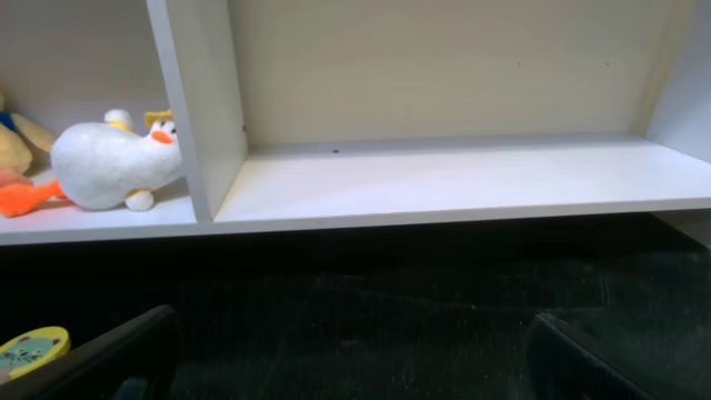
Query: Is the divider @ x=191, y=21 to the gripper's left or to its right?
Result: left
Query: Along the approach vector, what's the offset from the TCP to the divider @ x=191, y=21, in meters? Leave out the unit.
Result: 0.239
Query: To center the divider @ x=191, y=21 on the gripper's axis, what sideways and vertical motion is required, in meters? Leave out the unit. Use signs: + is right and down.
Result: (-0.131, -0.065)
